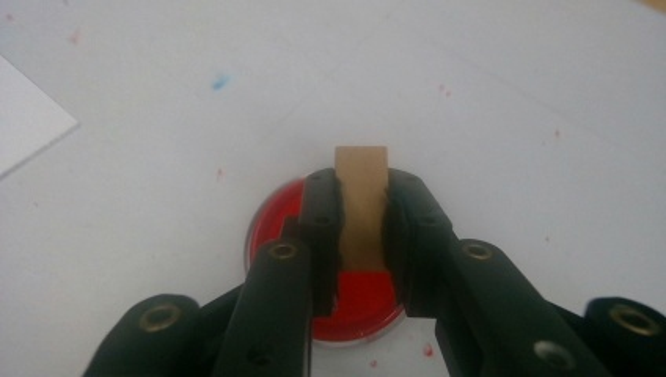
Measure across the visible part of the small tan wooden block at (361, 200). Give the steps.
Real size ~ 3.6 cm
Edge pixels: (361, 146), (361, 269)
Size in the image = 269 - 146 = 123 px
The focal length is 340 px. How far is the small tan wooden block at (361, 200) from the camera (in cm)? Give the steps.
Depth = focal length * real size / size in the image = 340 * 3.6 / 123 = 10.0 cm
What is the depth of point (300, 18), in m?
0.231
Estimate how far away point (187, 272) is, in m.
0.155
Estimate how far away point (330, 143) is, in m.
0.191
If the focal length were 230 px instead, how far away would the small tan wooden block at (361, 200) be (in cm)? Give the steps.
Depth = focal length * real size / size in the image = 230 * 3.6 / 123 = 6.7 cm
